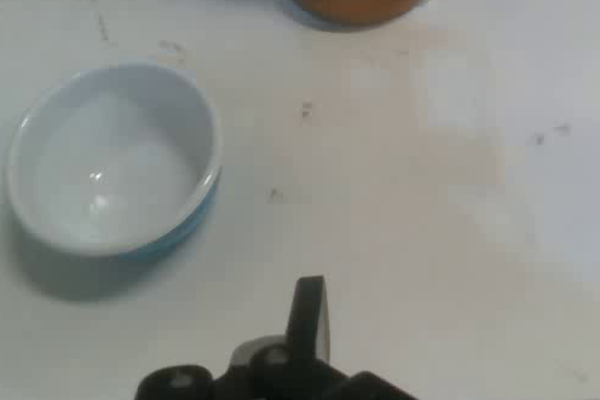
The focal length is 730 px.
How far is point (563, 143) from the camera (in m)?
0.540
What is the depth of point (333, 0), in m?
0.597
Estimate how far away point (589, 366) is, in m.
0.472
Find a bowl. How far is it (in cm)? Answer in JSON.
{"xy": [115, 160], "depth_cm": 54.5}
